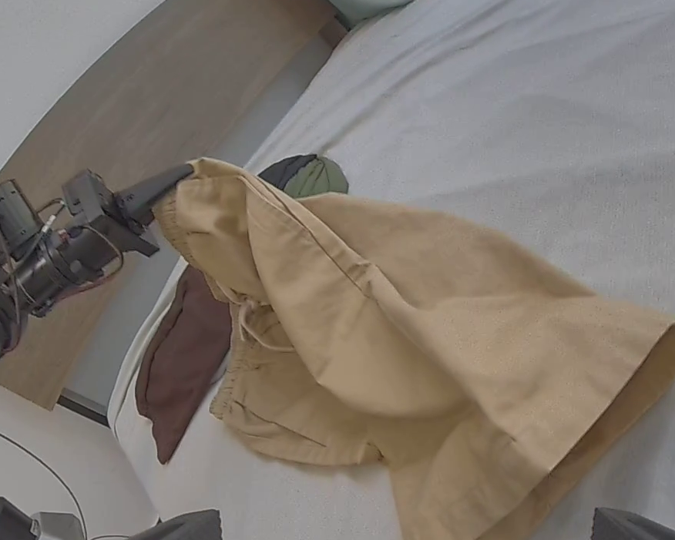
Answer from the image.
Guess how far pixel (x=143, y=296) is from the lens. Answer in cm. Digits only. 99.2
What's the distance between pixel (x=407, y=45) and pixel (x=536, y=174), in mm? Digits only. 626
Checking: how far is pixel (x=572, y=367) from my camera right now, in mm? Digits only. 158
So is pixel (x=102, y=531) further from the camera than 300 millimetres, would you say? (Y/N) Y
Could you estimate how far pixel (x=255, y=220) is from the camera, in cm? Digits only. 34.1
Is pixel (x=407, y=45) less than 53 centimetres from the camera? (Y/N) N
